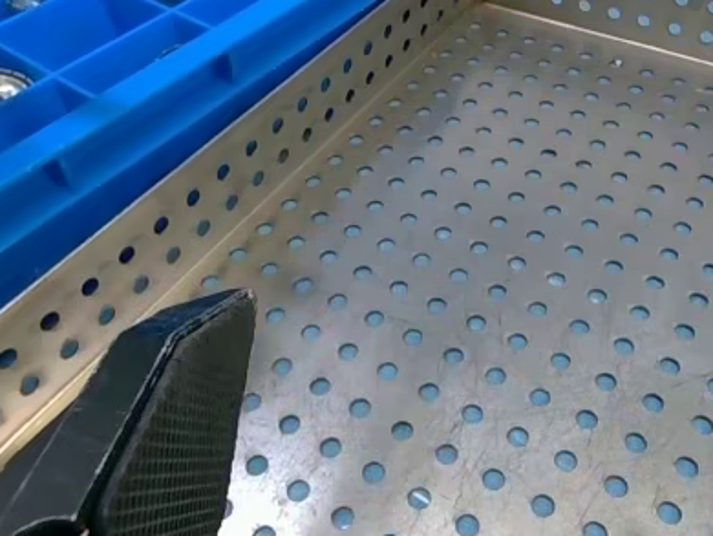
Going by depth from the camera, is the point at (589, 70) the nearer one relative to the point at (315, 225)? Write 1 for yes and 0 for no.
0
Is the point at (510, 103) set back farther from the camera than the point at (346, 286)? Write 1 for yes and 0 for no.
1
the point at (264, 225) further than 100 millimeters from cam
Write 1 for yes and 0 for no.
1
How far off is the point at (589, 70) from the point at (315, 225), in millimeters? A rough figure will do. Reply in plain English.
About 150 millimeters.
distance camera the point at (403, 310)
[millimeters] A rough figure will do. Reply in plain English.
About 236 millimeters.
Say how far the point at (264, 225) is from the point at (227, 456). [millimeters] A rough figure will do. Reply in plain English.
It's about 182 millimeters.
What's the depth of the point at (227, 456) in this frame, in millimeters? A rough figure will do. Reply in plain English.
Approximately 90 millimeters.
